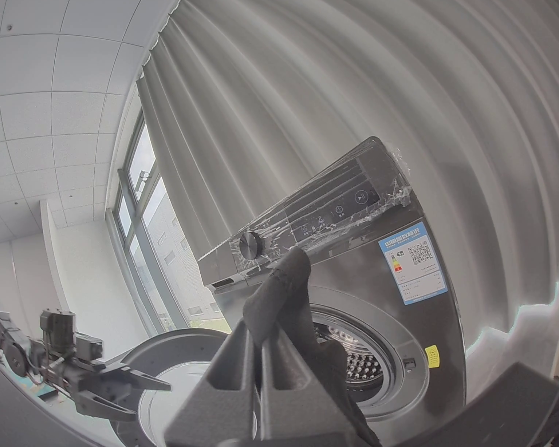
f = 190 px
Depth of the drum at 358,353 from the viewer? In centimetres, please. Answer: 52.8 cm
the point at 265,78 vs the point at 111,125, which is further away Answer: The point at 111,125
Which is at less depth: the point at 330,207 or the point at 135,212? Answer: The point at 330,207
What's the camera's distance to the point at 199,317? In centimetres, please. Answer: 207.3 cm
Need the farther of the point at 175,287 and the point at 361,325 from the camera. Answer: The point at 175,287
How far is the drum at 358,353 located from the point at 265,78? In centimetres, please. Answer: 112.4 cm
